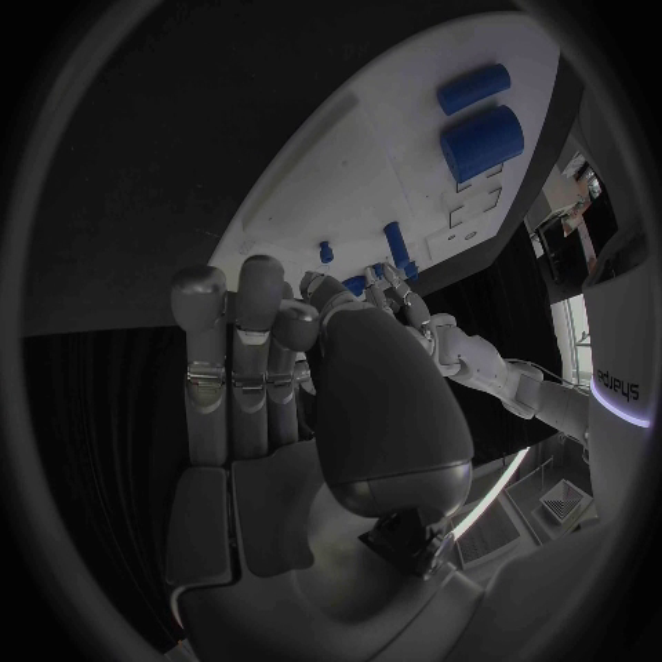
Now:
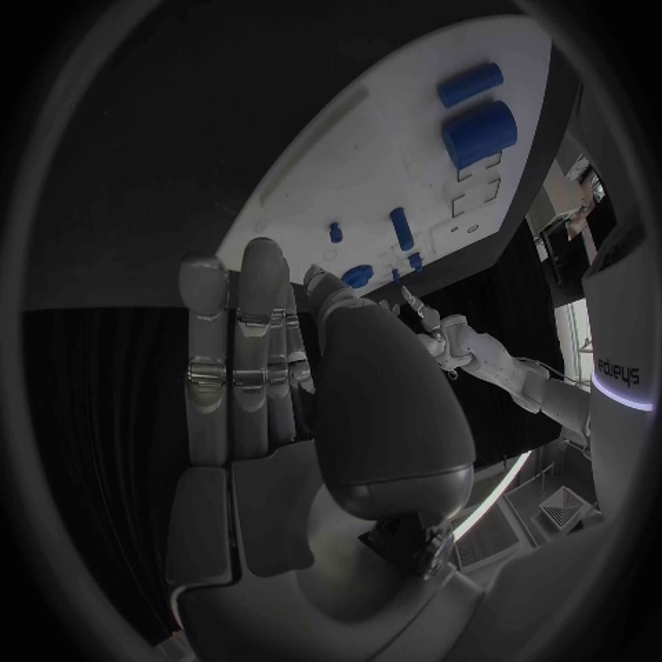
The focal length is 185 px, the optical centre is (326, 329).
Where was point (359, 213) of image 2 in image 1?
[350, 229]
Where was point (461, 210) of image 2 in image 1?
[459, 220]
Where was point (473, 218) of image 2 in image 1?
[471, 226]
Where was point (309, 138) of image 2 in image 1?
[292, 155]
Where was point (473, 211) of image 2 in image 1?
[472, 220]
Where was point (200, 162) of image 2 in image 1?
[176, 187]
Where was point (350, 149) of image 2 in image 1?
[339, 166]
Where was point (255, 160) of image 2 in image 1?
[235, 182]
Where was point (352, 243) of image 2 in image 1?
[344, 257]
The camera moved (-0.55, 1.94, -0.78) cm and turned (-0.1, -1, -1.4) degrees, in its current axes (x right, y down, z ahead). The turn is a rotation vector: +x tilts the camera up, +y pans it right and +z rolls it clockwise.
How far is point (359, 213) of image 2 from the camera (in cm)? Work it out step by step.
Same point in image 1: (350, 229)
Lens distortion: too large to triangulate
Depth ≈ 17.0 cm
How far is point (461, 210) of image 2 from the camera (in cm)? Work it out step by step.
Same point in image 1: (459, 220)
Lens distortion: too large to triangulate
Depth ≈ 17.6 cm
